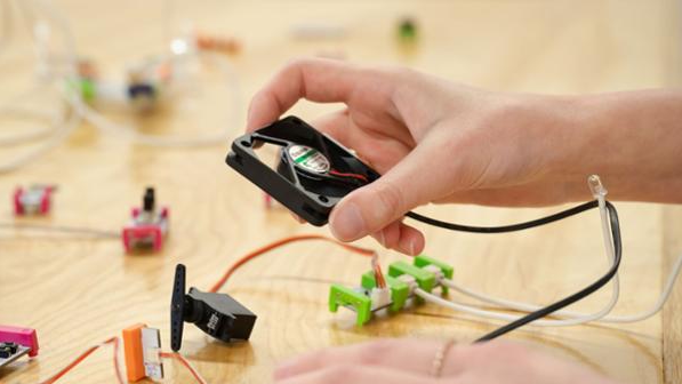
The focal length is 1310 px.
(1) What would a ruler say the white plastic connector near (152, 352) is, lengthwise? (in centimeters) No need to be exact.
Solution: 2 centimeters
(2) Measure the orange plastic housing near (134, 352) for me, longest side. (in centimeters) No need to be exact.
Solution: 2 centimeters
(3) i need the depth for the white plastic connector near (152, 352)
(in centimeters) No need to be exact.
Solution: 49 centimeters
